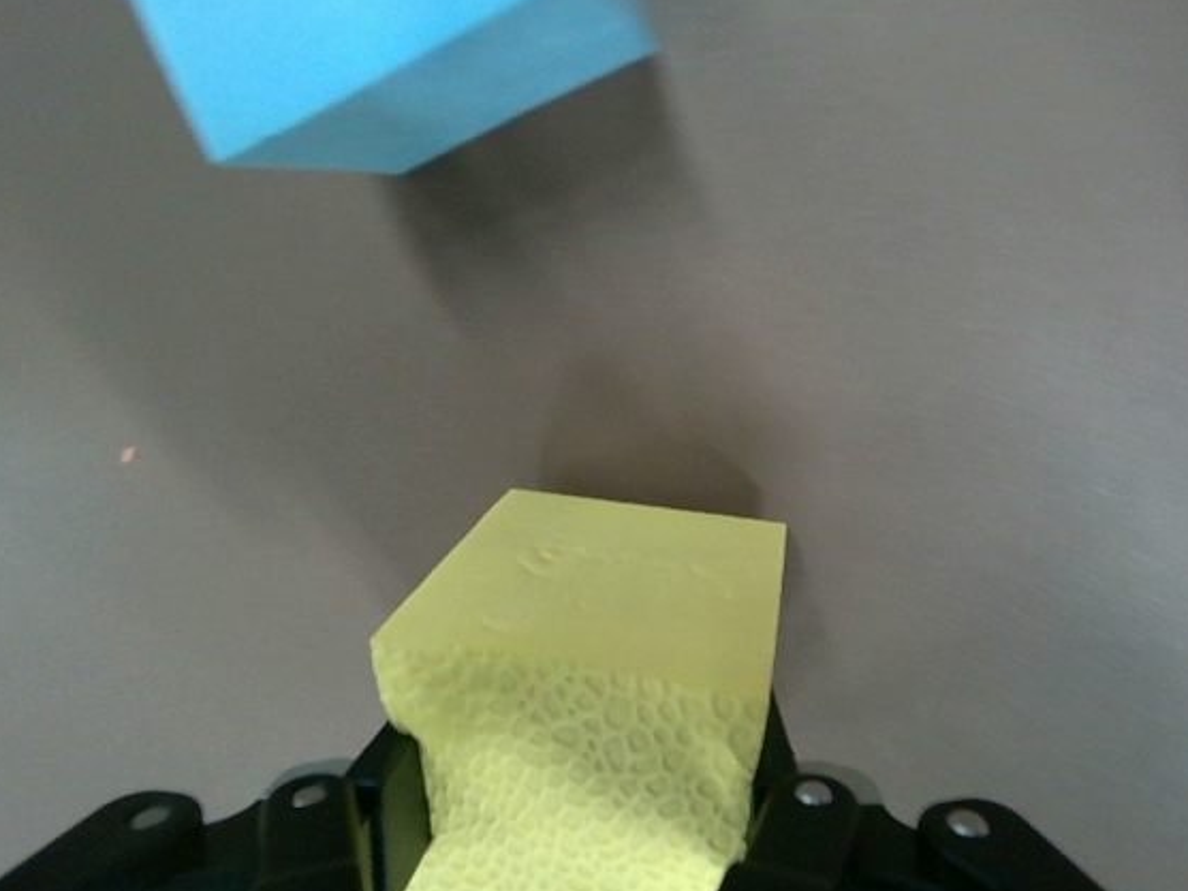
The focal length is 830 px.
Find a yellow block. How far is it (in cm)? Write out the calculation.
Location: (577, 667)
Edge pixels: (385, 704), (759, 744)
Size in pixels = √((759 - 385)² + (744 - 704)²) = 376 px
Real size ≈ 5.8 cm
Depth = focal length × real size / size in pixels = 830 × 5.8 / 376 = 12.8 cm
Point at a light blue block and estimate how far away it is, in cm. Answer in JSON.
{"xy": [321, 41], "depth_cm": 11.0}
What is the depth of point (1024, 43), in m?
0.147
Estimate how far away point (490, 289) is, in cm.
17.7
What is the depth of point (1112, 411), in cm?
16.2
